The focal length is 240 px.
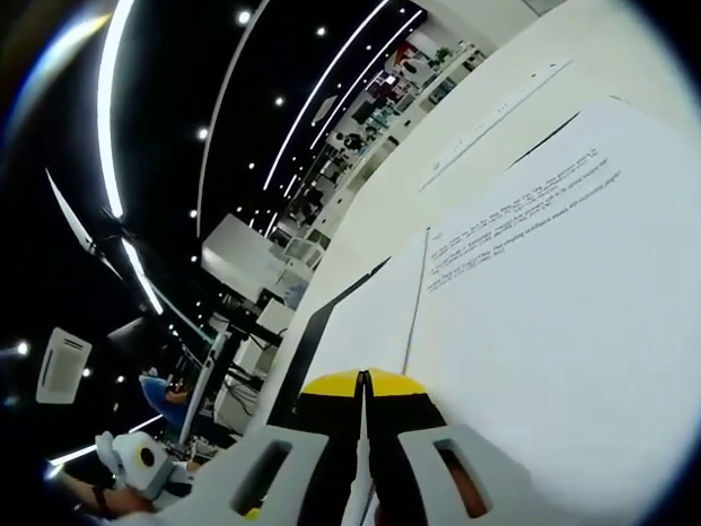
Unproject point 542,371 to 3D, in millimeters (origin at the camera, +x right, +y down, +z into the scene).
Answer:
(69, 39, 58)

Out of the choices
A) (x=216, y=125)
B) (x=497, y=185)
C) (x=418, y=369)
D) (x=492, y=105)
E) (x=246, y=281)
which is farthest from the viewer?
(x=246, y=281)

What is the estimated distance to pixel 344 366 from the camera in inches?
8.13

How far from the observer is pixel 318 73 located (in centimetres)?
368.5

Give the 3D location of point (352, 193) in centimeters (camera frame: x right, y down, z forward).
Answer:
(2.2, -75.9, 253.4)

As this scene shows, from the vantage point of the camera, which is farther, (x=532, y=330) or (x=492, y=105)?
(x=492, y=105)

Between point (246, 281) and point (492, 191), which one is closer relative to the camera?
point (492, 191)

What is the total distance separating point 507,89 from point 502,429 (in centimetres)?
41.7

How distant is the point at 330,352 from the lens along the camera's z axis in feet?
0.850

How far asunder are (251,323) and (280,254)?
10.991 ft

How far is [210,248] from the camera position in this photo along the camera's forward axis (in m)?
4.107

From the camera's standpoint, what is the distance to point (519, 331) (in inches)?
3.08

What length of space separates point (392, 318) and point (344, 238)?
456 mm

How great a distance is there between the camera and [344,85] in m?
4.923

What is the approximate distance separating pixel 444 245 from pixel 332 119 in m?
6.245

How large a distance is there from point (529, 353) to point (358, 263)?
0.321 metres

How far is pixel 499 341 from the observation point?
0.085 m

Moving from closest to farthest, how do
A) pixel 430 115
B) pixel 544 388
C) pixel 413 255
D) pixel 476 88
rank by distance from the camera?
pixel 544 388 → pixel 413 255 → pixel 476 88 → pixel 430 115

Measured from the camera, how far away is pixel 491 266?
0.116 metres

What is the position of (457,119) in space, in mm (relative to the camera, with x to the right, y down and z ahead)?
(207, -285, 373)

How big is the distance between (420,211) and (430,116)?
0.584m

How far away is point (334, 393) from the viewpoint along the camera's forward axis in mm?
83

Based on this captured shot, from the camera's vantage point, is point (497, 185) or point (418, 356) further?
point (497, 185)
